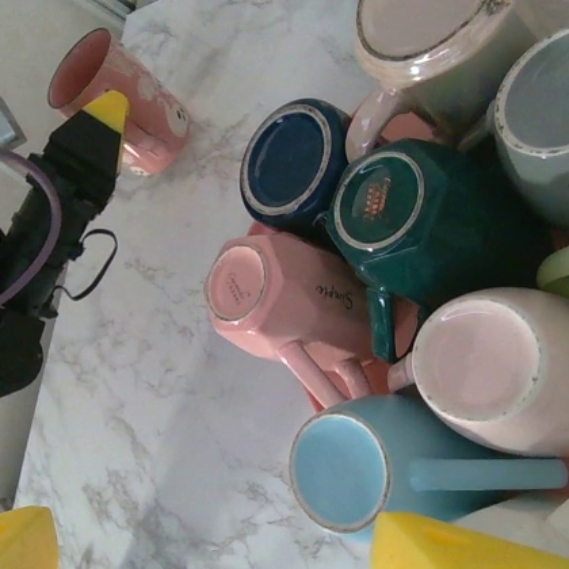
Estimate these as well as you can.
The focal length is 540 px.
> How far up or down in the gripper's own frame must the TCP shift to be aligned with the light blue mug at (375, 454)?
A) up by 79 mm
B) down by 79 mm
B
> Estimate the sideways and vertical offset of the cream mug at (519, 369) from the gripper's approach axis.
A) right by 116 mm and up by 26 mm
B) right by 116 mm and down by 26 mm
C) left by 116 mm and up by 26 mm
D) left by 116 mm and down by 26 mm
B
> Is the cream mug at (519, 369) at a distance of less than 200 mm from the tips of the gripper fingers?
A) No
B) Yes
B
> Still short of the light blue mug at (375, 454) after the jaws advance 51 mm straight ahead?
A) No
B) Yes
B
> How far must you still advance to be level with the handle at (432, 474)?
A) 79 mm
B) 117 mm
B
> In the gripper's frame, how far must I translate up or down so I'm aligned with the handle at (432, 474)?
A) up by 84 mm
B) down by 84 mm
B
